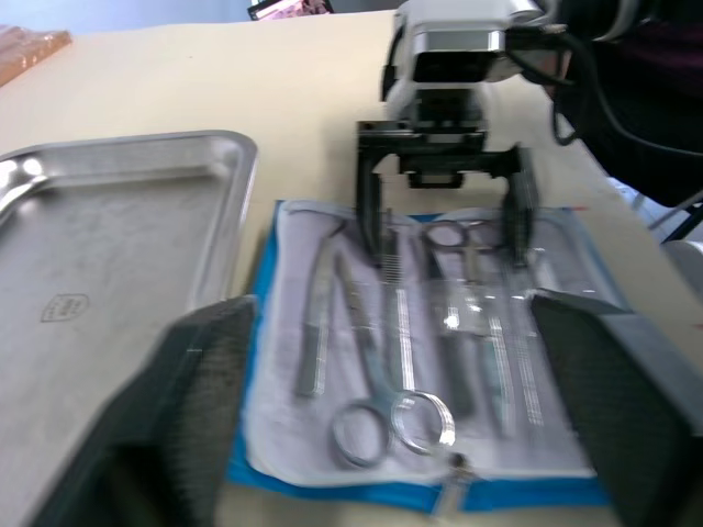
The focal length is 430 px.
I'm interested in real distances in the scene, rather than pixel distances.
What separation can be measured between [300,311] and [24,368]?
0.144 meters

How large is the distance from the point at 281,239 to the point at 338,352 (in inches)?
3.24

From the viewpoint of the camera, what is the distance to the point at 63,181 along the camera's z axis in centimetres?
34.0

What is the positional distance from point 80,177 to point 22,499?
0.251m

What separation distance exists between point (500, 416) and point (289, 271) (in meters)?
0.129

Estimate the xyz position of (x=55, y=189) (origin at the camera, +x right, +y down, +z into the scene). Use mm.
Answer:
(-238, -58, 337)

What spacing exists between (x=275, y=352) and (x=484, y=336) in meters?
0.098

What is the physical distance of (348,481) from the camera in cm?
15.6

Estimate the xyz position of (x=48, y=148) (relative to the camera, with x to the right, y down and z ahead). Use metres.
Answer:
(-0.240, -0.089, 0.333)

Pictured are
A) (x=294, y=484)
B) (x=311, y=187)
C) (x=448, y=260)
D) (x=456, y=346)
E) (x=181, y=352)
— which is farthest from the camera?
(x=311, y=187)

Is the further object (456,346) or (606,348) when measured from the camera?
(456,346)

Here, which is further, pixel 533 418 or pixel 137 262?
pixel 137 262

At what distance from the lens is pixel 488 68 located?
210mm

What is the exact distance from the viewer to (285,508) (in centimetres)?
15.8

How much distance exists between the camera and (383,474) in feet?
0.519

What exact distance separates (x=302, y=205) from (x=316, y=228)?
20mm

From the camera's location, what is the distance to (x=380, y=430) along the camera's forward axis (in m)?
0.172

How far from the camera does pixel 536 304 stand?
0.103m

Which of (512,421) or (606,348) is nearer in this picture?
(606,348)

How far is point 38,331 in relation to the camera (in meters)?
0.233

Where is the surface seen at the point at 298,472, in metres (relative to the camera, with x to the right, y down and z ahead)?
(-0.021, 0.080, 0.162)

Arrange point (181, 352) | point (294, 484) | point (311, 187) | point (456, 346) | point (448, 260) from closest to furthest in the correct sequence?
1. point (181, 352)
2. point (294, 484)
3. point (456, 346)
4. point (448, 260)
5. point (311, 187)

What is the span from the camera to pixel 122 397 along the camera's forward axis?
0.060m
